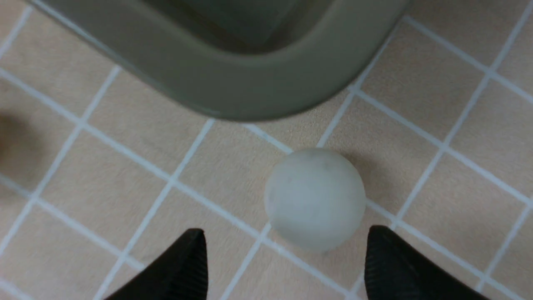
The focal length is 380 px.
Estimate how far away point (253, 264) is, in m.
0.17
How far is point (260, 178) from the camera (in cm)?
17.1
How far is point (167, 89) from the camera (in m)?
0.08
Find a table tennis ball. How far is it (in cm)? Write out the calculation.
Position in the image: (315, 199)
Edge pixels: (269, 176), (360, 220)
Size in the image = sqrt((360 - 269)**2 + (220 - 176)**2) = 101 px
Physical size ~ 4.0 cm
Depth = focal length * physical size / size in the image = 380 * 4.0 / 101 = 15.0 cm
